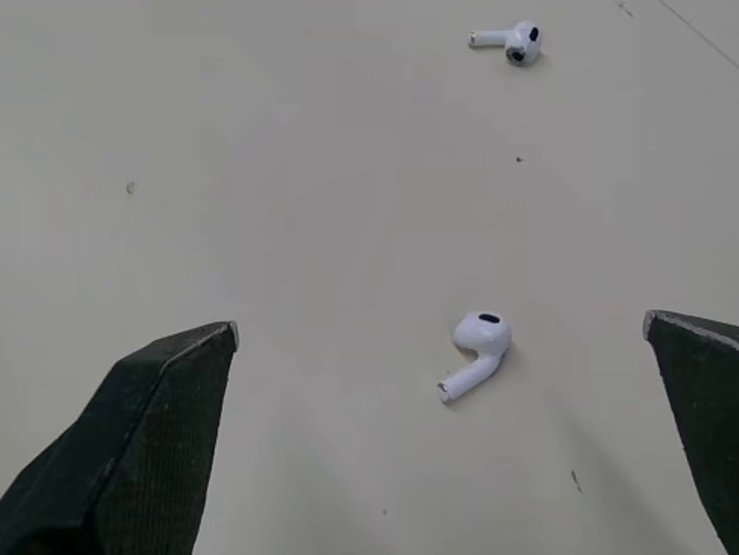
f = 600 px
Identify whichever of the point at [672, 11] and the point at [407, 384] lies farther from the camera. Answer: point at [672, 11]
Am I right that the point at [473, 319] is closer to the camera than the point at [579, 500], or not? Reply YES or NO. Answer: NO
Please report the distance between the lens and the point at [561, 510]. In cm, please. Answer: 16.1
Find the real distance, not the image one, between the point at [553, 374] and the point at [579, 500]. In cm, please. Answer: 4.1
please estimate depth for the point at [544, 395]
In cm, please. Answer: 18.5
distance the point at [561, 510] and the point at [672, 11]
In cm, please. Answer: 27.1
Measure the point at [473, 319] to the point at [544, 395], straight line. In cm, please. Answer: 3.3
Check: the point at [553, 374] nearer than 10 cm to camera? Reply YES or NO. Answer: NO
